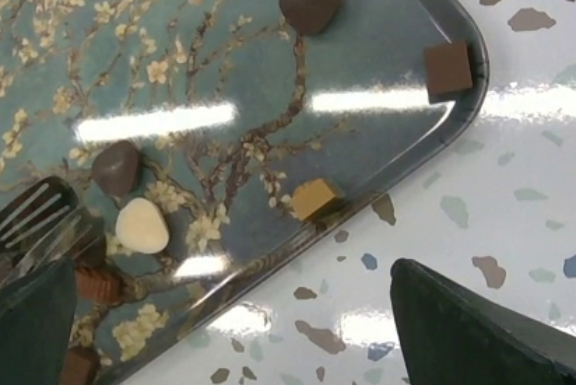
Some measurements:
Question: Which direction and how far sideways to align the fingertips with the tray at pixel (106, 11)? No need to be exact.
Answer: left by 8 centimetres

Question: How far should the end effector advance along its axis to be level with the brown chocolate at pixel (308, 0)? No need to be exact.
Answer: 18 centimetres

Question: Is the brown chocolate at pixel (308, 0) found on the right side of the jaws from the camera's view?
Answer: yes

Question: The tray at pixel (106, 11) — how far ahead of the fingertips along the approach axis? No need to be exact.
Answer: 24 centimetres

